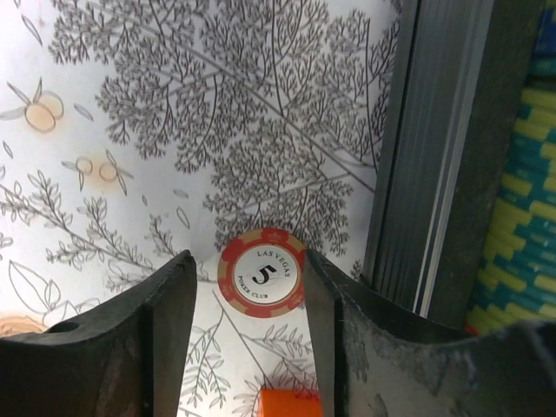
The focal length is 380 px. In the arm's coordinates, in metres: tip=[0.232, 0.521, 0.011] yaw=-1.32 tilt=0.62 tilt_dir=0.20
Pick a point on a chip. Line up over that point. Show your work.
Chip: pixel (261, 261)
Where the gripper would land: (248, 255)
Gap right in the image ≈ 0.006 m
Gap up in the image ≈ -0.002 m
Image right, in the arm's axes = (cos(yaw), sin(yaw)) = (cos(-1.32), sin(-1.32)) = (0.248, -0.969)
Image up, in the arm's axes = (-sin(yaw), cos(yaw)) = (0.969, 0.248)
Move = gap right × image right + gap up × image up = 0.006 × (0.248, -0.969) + (-0.002) × (0.969, 0.248) = (0.000, -0.006) m
New position = tip + move = (0.232, 0.521) + (0.000, -0.006) = (0.232, 0.515) m
Length of the move = √(0.000² + (-0.006)²) = 0.006 m
Lined up already (within 0.02 m)? 0.006 < 0.02, so yes
